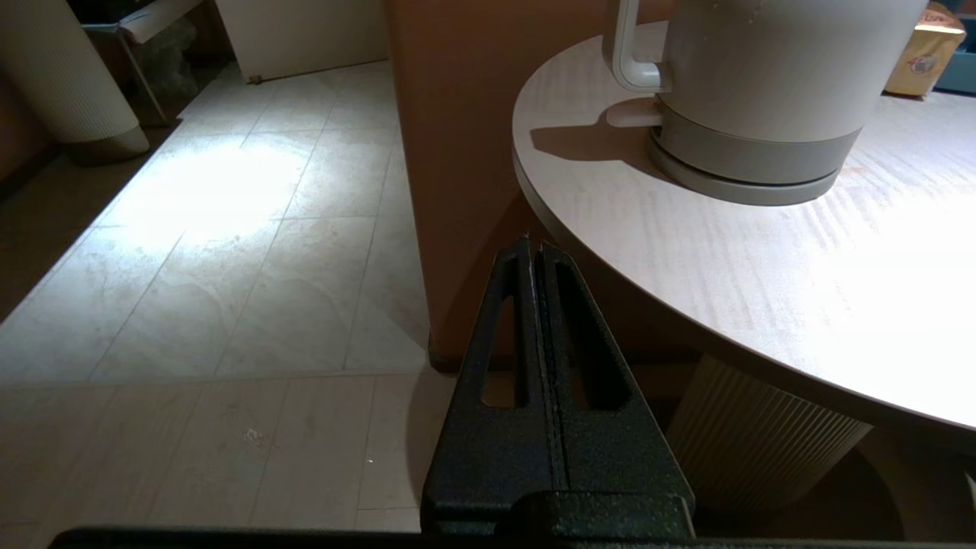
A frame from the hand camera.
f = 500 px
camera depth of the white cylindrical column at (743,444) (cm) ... 68
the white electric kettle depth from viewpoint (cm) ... 30
